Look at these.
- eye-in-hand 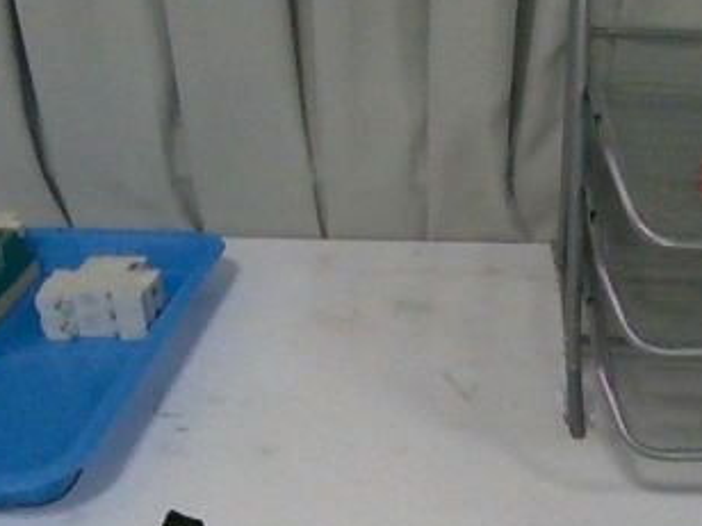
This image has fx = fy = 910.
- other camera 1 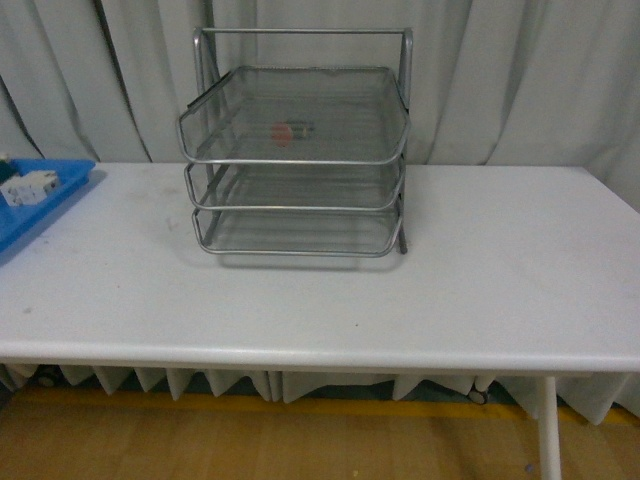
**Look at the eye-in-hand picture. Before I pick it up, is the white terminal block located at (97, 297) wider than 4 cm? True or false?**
true

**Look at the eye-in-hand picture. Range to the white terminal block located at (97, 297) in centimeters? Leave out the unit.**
61.8

